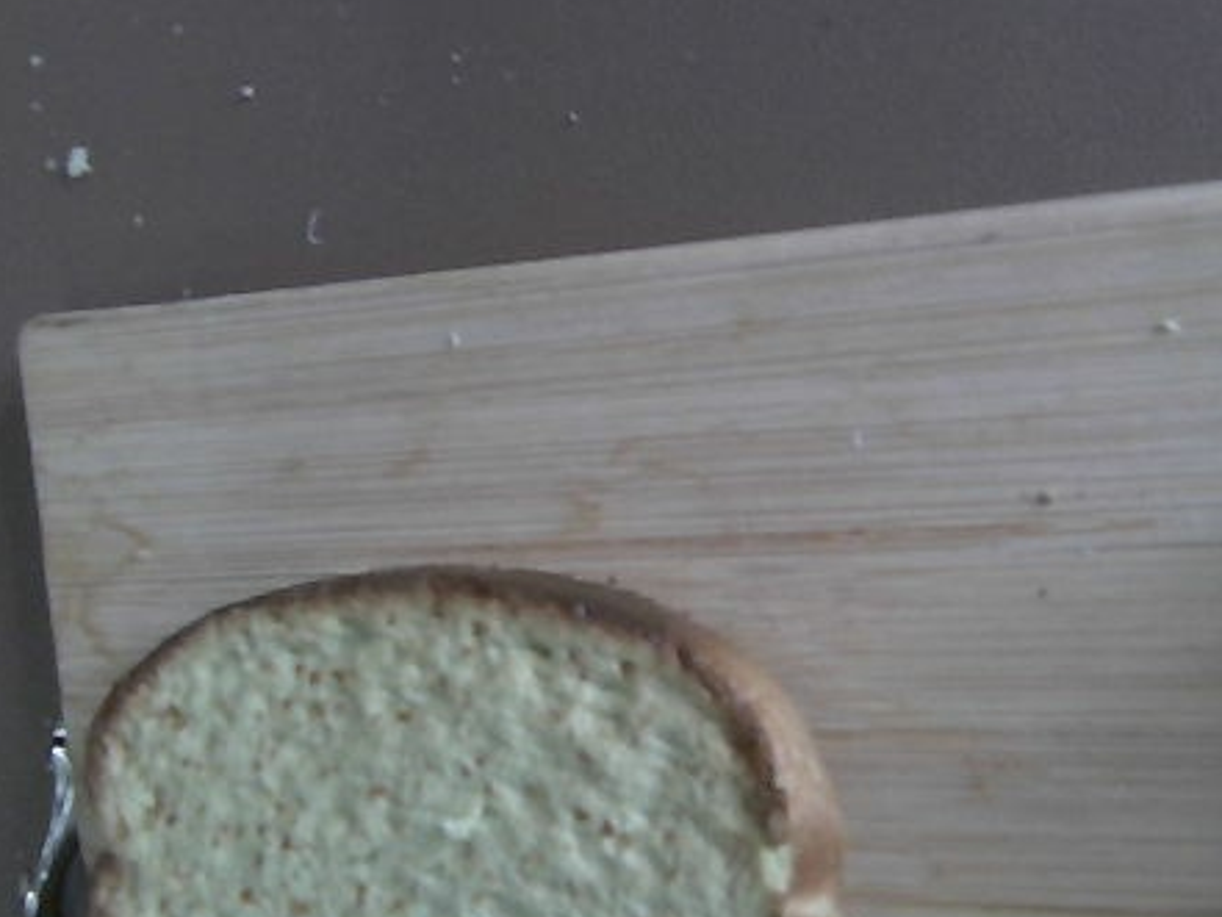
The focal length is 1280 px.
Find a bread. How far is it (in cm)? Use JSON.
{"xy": [461, 849], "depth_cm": 16.2}
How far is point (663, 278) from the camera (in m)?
0.17
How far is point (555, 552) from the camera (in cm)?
17.5
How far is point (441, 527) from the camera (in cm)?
17.9
